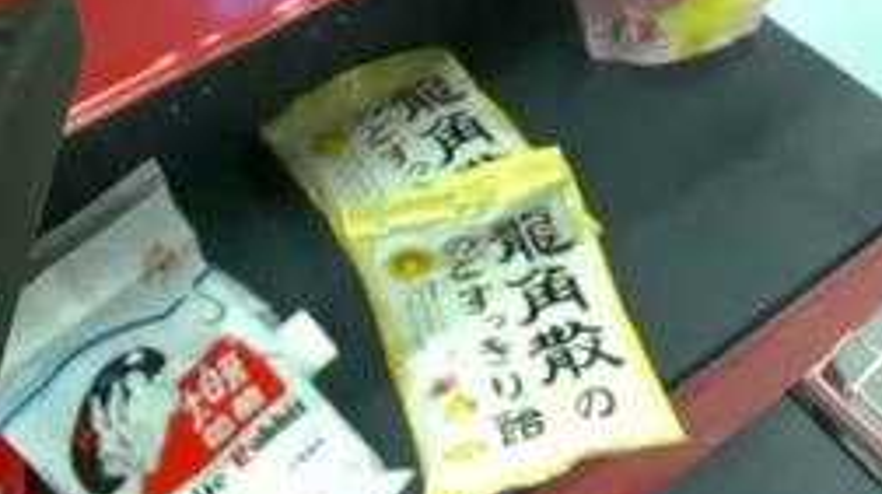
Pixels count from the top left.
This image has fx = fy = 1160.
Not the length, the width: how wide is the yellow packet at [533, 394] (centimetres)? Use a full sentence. The width of the yellow packet at [533, 394] is 12.1 centimetres.
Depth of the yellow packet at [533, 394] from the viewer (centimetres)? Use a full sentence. The depth of the yellow packet at [533, 394] is 57.5 centimetres.
